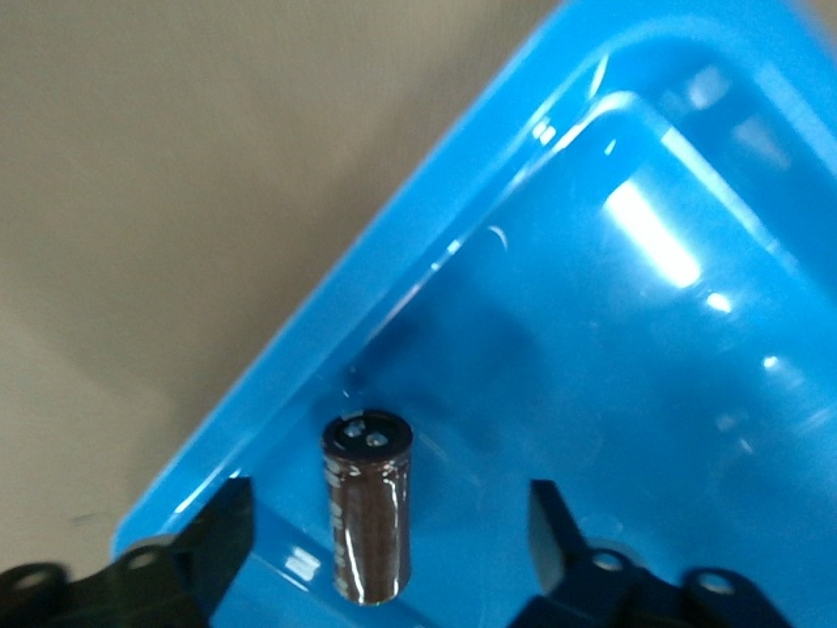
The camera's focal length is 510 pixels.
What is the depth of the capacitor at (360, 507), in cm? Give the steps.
True size ~ 2.6 cm
Opposite edges: (330, 507), (409, 507)
Size in the image = 409 - 330 = 79 px
Depth = focal length * true size / size in the image = 510 * 2.6 / 79 = 16.8 cm
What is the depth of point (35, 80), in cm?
14.8
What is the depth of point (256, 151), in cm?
15.1
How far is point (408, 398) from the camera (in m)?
0.173
